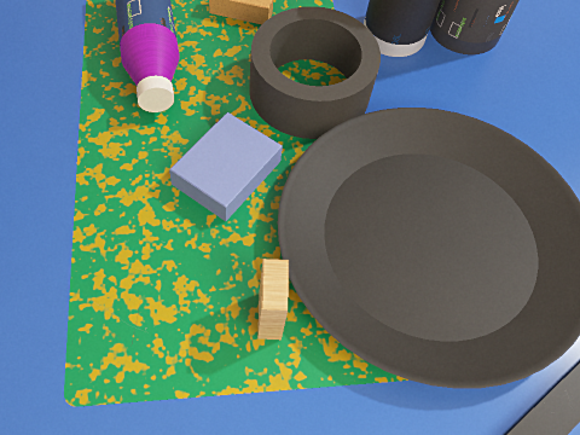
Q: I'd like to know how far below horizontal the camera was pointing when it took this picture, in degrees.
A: 59
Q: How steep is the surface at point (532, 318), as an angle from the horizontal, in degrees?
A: 22
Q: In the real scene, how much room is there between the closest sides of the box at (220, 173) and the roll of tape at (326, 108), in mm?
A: 25
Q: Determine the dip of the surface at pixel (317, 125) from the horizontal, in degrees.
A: 90
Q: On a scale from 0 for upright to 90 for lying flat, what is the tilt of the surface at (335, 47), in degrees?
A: 0
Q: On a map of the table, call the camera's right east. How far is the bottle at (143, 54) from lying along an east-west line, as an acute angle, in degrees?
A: 78
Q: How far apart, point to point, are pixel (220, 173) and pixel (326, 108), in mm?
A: 100
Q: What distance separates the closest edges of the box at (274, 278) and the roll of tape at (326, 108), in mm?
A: 144
